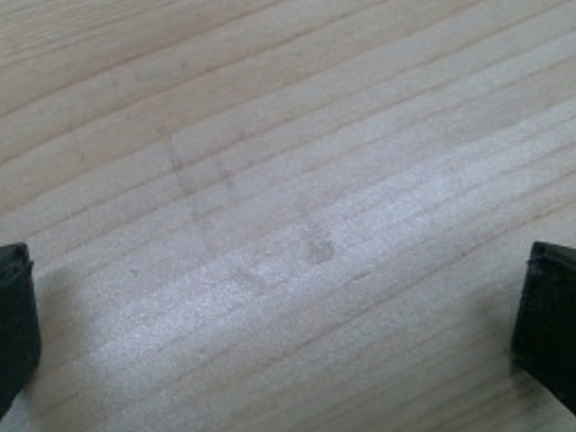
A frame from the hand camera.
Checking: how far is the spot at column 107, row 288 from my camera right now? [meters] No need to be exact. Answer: 0.10
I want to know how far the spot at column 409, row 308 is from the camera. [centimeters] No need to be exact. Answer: 10
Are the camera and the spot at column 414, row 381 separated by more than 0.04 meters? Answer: Yes
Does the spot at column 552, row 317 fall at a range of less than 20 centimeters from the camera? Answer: Yes
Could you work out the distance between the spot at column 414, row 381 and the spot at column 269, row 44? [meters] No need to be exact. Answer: 0.08
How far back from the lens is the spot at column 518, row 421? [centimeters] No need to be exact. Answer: 10
